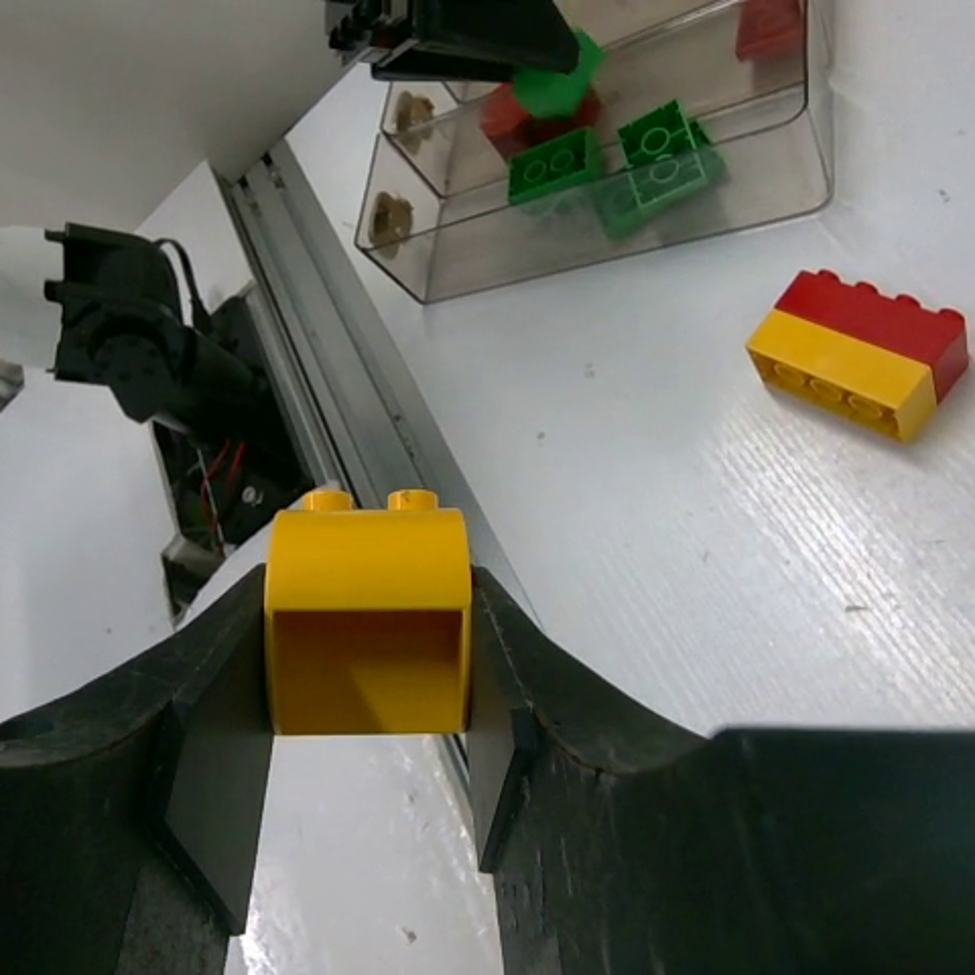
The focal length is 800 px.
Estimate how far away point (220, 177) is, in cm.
70.1
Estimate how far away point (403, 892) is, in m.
0.343
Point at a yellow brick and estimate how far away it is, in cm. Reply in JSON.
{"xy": [876, 386], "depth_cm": 28.2}
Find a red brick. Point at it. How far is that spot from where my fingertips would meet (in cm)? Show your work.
Where the fingertips would meet: pixel (372, 584), depth ≈ 14.9 cm
Red brick: pixel (862, 313), depth ≈ 29.6 cm
Forward = object depth - fingertip depth = 29.6 - 14.9 = 14.7 cm
Right of the fingertips ≈ 17.7 cm
Down from the fingertips ≈ -8.2 cm
Straight-line distance = √(forward² + right² + down²) = √(14.7² + 17.7² + (-8.2)²) = 24.4 cm
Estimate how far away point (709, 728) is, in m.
0.302
